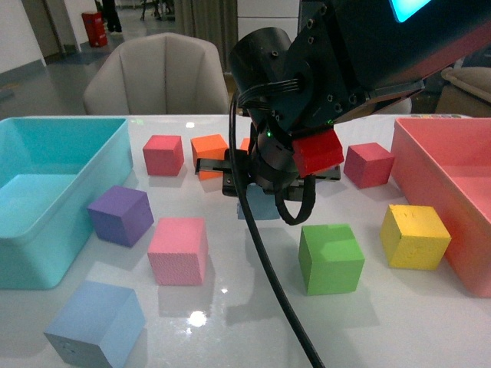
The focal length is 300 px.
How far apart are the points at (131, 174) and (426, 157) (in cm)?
51.4
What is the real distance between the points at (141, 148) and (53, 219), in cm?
25.8
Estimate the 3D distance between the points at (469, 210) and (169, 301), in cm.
39.4
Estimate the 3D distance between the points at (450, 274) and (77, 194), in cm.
50.4
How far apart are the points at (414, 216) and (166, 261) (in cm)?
32.8
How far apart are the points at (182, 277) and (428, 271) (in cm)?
31.7
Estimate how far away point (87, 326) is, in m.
0.276
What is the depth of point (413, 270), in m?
0.392
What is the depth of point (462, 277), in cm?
37.5
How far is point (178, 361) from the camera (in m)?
0.308
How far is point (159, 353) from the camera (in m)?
0.324
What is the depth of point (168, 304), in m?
0.374
